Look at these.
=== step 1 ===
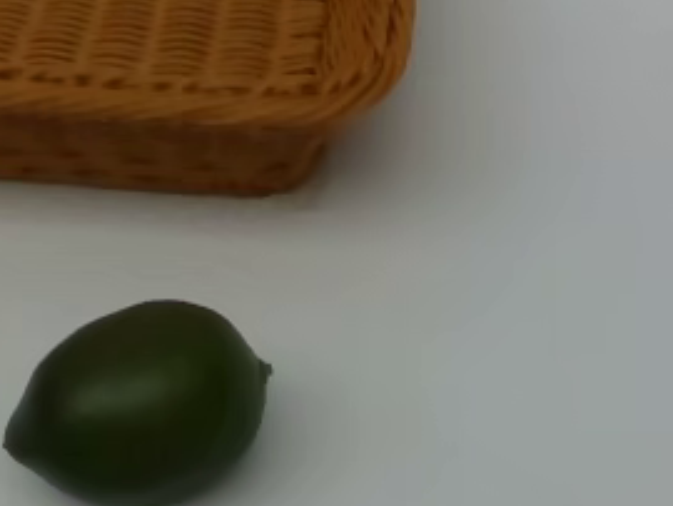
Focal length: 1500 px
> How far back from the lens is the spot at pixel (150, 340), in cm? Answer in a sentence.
That's 42.8 cm.
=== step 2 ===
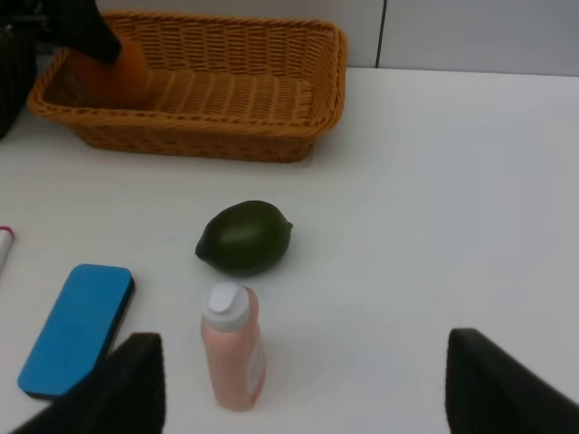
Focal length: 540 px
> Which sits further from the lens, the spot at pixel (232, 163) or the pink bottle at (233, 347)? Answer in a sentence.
The spot at pixel (232, 163) is more distant.
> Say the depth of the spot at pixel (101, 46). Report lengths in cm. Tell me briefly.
Somewhere near 48.7 cm.
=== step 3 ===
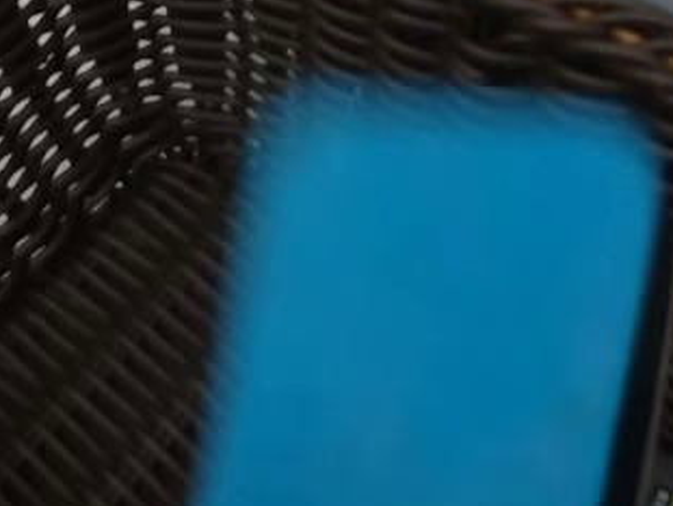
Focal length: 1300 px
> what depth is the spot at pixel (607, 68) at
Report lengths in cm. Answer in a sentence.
I'd say 29.2 cm.
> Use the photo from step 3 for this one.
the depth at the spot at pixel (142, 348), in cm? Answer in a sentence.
That's 40.7 cm.
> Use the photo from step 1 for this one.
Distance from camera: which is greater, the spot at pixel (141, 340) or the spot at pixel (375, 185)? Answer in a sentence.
The spot at pixel (375, 185) lies farther out.
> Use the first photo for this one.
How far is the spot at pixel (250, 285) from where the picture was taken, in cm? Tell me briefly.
50.7 cm, roughly.
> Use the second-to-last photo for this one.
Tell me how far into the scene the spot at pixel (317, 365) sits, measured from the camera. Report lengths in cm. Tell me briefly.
About 40.0 cm from the camera.
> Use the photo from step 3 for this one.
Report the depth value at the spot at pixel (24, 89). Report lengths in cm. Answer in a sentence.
That's 38.5 cm.
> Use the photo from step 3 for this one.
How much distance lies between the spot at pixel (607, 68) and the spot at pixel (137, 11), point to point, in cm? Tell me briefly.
Just about 15.9 cm.
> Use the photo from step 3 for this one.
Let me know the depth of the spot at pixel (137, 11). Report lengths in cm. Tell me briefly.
39.1 cm or so.
